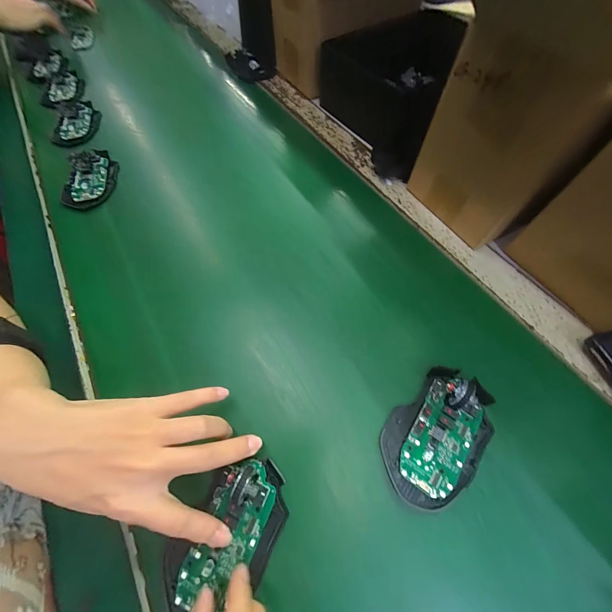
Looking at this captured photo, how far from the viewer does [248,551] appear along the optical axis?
198 mm

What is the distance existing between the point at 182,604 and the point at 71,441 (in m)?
0.140

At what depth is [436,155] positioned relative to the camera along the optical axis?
32.2cm

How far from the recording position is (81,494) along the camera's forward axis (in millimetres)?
161

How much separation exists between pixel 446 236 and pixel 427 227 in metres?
0.027

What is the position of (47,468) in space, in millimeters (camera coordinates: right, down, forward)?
(-155, 97, 159)

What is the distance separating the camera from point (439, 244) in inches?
13.06

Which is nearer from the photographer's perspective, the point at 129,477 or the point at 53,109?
the point at 129,477

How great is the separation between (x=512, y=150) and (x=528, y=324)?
6.82 inches

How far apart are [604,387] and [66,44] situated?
1.347 metres

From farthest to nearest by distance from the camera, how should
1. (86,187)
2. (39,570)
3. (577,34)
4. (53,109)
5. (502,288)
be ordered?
1. (53,109)
2. (86,187)
3. (502,288)
4. (39,570)
5. (577,34)

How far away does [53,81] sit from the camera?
601 mm

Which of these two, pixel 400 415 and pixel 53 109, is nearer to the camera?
pixel 400 415

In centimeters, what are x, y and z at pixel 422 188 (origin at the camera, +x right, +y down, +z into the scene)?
(15.7, -15.8, 35.6)

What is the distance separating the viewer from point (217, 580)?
192 mm

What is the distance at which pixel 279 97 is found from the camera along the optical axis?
538 millimetres

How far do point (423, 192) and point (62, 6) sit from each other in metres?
1.522

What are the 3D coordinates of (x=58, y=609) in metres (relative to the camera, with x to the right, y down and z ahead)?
(-0.181, 0.222, 0.194)

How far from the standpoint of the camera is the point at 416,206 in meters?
0.362

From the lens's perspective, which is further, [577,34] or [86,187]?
[86,187]

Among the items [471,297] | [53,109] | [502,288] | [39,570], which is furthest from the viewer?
[53,109]

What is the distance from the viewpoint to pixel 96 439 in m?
0.169

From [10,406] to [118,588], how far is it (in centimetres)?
16.1
